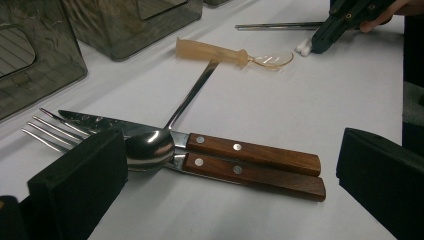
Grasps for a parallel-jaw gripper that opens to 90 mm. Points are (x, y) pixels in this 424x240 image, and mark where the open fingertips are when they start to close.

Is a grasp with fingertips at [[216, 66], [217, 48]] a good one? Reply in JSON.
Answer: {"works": true}

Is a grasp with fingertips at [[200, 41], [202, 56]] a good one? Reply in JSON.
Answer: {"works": false, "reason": "finger_hits_object"}

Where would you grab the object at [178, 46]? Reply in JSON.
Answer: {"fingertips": [[216, 42], [216, 73]]}

